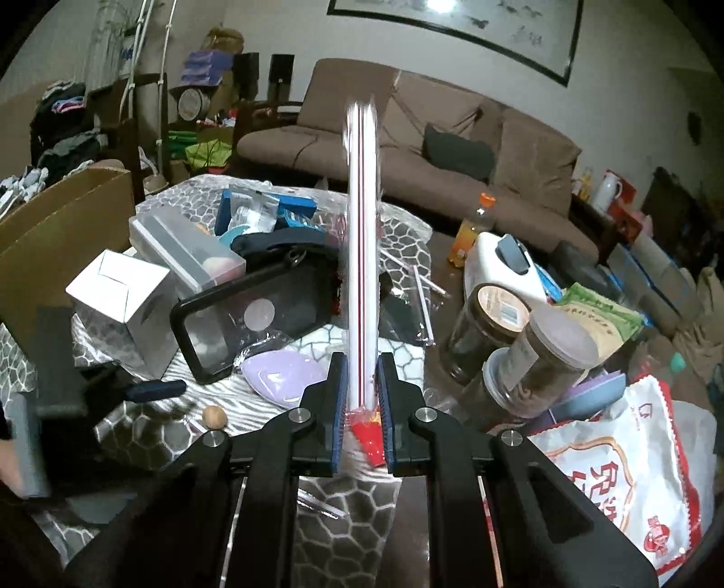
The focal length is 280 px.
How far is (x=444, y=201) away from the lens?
1053 millimetres

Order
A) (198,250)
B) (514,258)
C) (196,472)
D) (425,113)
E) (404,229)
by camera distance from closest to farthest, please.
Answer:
(196,472) < (198,250) < (514,258) < (404,229) < (425,113)

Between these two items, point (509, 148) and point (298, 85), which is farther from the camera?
point (298, 85)

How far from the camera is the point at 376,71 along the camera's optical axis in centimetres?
128.2

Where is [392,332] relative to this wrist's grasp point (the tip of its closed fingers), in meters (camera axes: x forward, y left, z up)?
(0.239, -0.042, -0.018)

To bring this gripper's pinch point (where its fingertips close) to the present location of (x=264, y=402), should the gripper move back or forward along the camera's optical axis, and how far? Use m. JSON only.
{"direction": "forward", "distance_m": 0.127}

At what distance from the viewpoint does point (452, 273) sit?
52.8 centimetres

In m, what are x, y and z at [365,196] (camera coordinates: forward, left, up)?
(0.102, -0.002, 0.036)

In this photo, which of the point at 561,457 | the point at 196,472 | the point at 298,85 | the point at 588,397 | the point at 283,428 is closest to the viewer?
the point at 196,472

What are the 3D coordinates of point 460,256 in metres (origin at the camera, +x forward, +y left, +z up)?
(0.536, -0.203, 0.069)

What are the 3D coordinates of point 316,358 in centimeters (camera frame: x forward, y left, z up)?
(31.6, 4.9, -7.9)

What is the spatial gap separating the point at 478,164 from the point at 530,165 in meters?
0.357

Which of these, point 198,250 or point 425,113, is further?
point 425,113

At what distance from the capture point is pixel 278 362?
27.8 cm

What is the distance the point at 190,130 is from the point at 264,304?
186.9cm

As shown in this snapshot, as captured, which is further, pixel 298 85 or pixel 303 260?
pixel 298 85

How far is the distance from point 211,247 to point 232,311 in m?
0.090

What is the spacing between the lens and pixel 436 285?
48.5 cm

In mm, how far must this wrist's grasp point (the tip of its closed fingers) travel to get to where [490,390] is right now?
169

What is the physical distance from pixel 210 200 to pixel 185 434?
0.529 metres

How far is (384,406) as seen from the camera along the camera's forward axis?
3.41 inches

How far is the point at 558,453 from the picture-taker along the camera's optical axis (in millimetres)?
163

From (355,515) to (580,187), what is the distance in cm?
209.2

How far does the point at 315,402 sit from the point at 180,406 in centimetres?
23.0

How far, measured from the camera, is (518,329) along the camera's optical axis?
0.927 feet

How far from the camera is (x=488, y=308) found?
11.85 inches

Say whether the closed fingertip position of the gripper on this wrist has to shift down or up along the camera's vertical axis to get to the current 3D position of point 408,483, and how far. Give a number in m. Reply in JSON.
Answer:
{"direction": "down", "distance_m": 0.151}
